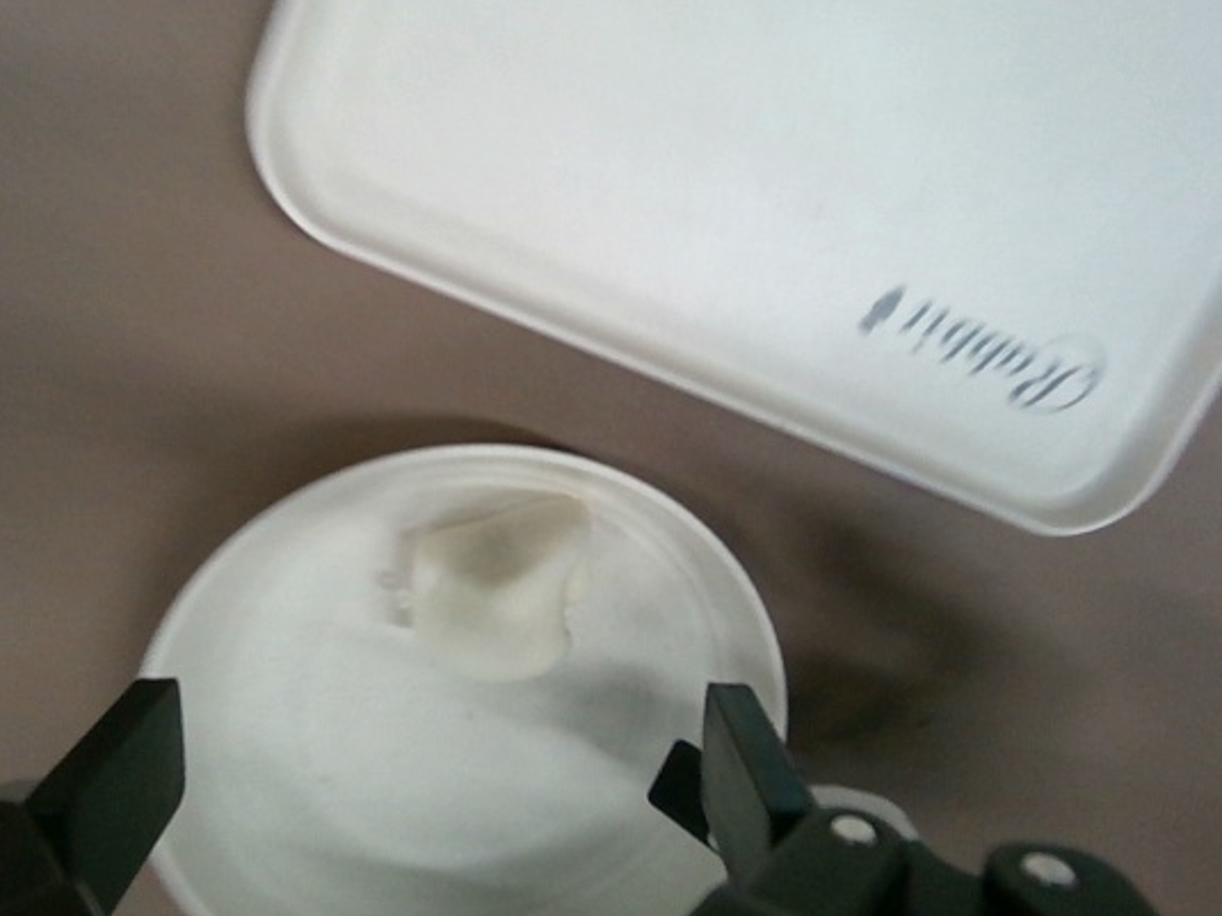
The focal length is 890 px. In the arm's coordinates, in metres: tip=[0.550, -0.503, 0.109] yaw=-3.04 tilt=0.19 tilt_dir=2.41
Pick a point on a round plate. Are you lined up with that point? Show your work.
Round plate: at (307, 777)
Spot straight below the gripper: (419, 532)
Gap right in the image ≈ -0.040 m
Gap up in the image ≈ -0.084 m
Image right, in the arm's axes = (cos(yaw), sin(yaw)) = (cos(-3.04), sin(-3.04)) = (-0.995, -0.101)
Image up, in the arm's axes = (-sin(yaw), cos(yaw)) = (0.101, -0.995)
Move = gap right · image right + gap up · image up = -0.040 · (-0.995, -0.101) + (-0.084) · (0.101, -0.995) = (0.031, 0.088) m
New position = tip + move = (0.550, -0.503) + (0.031, 0.088) = (0.581, -0.415) m
Length of the move = √(0.031² + 0.088²) = 0.093 m
Lined up (within 0.02 m)? 0.093 ≥ 0.02, so no
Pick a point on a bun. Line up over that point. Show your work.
Bun: at (499, 583)
Spot straight below the gripper: (419, 532)
Gap right in the image ≈ 0.023 m
Gap up in the image ≈ -0.015 m
Image right, in the arm's axes = (cos(yaw), sin(yaw)) = (cos(-3.04), sin(-3.04)) = (-0.995, -0.101)
Image up, in the arm's axes = (-sin(yaw), cos(yaw)) = (0.101, -0.995)
Move = gap right · image right + gap up · image up = 0.023 · (-0.995, -0.101) + (-0.015) · (0.101, -0.995) = (-0.024, 0.013) m
New position = tip + move = (0.550, -0.503) + (-0.024, 0.013) = (0.526, -0.490) m
Length of the move = √((-0.024)² + 0.013²) = 0.027 m
Already lined up (within 0.02 m)? 0.027 ≥ 0.02, so no
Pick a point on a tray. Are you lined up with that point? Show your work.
Tray: at (674, 140)
Spot straight below the gripper: (419, 532)
Gap right in the image ≈ 0.076 m
Gap up in the image ≈ 0.112 m
Image right, in the arm's axes = (cos(yaw), sin(yaw)) = (cos(-3.04), sin(-3.04)) = (-0.995, -0.101)
Image up, in the arm's axes = (-sin(yaw), cos(yaw)) = (0.101, -0.995)
Move = gap right · image right + gap up · image up = 0.076 · (-0.995, -0.101) + 0.112 · (0.101, -0.995) = (-0.064, -0.119) m
New position = tip + move = (0.550, -0.503) + (-0.064, -0.119) = (0.486, -0.622) m
Length of the move = √((-0.064)² + (-0.119)²) = 0.135 m
Lined up (within 0.02 m)? 0.135 ≥ 0.02, so no
